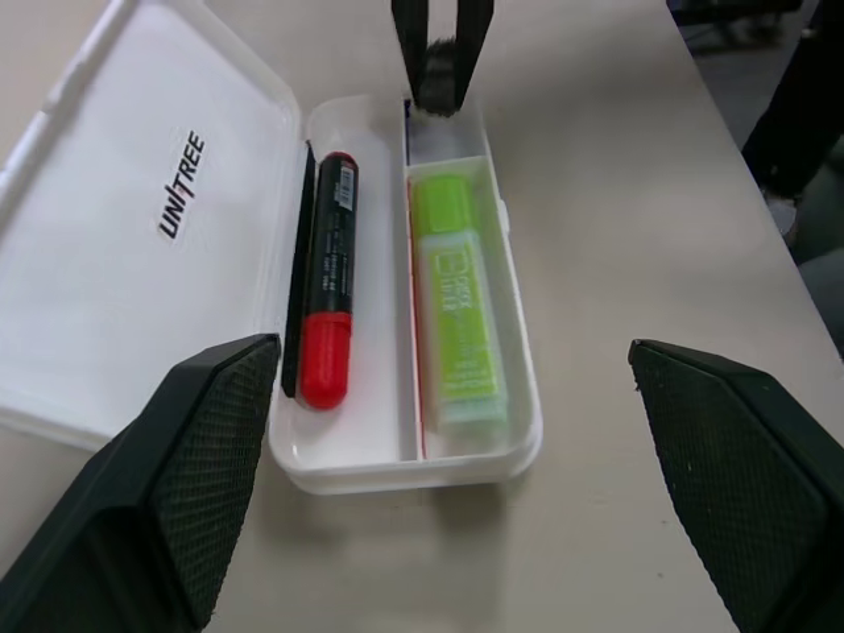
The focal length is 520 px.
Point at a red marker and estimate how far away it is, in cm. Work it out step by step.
Location: (326, 332)
Edges: (309, 279), (353, 282)
Span in the image = √((353 − 309)² + (282 − 279)²) = 44 px
Real span ≈ 1.6 cm
Distance from the camera = focal length × real span / span in the image = 520 × 1.6 / 44 = 18.9 cm
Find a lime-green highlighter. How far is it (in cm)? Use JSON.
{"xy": [464, 389], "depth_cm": 16.2}
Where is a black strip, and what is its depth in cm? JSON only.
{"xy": [306, 211], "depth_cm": 21.8}
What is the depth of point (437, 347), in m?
0.173
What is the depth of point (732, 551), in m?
0.069
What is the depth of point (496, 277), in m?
0.184
